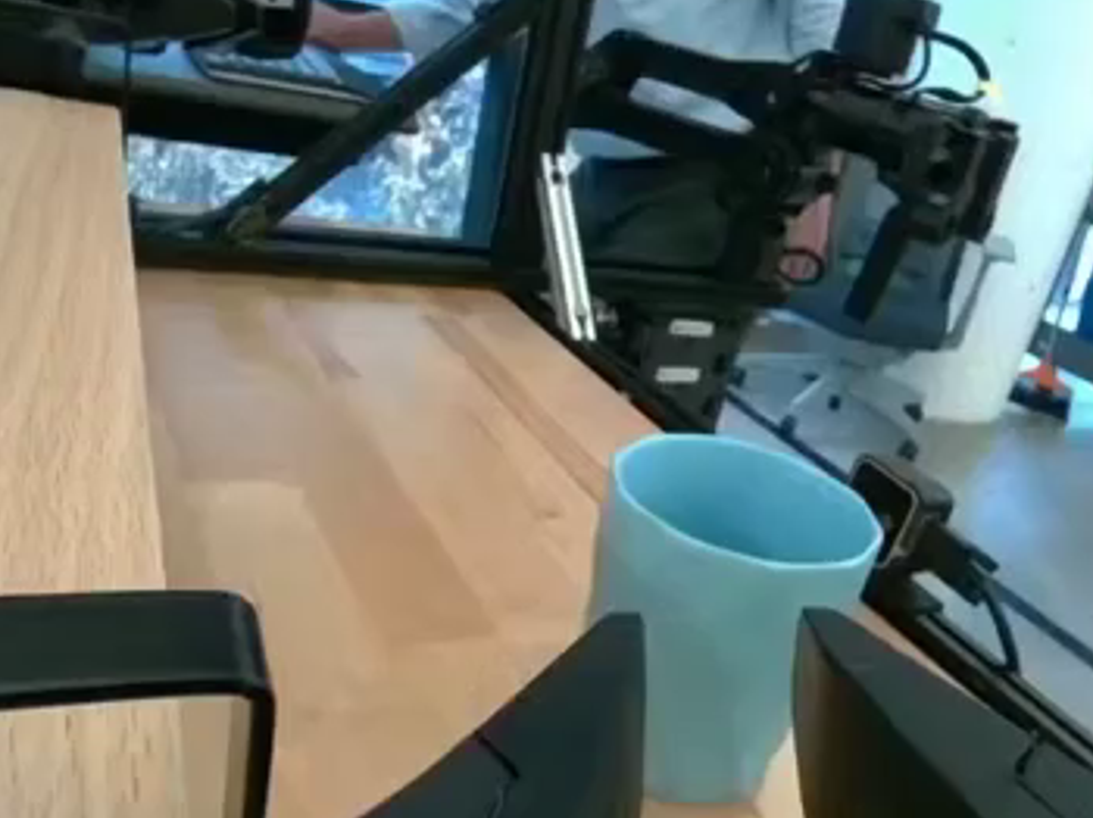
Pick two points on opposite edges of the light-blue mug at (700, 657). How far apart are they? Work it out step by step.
True size ≈ 12.5 cm
Endpoints: (661, 798), (761, 447)
Size in the image = √((761 − 661)² + (798 − 447)²) = 365 px
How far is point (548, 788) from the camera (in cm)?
6.5
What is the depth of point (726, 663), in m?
0.306
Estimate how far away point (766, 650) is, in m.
0.306
